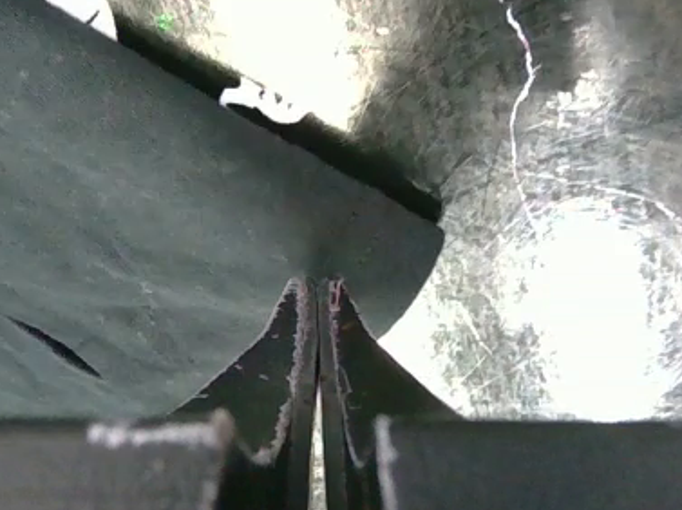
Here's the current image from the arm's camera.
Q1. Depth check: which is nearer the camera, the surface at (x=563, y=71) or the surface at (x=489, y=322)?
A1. The closer one is the surface at (x=563, y=71).

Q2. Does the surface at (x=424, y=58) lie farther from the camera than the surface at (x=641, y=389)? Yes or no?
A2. no

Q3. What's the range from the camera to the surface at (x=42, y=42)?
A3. Roughly 14.3 cm.

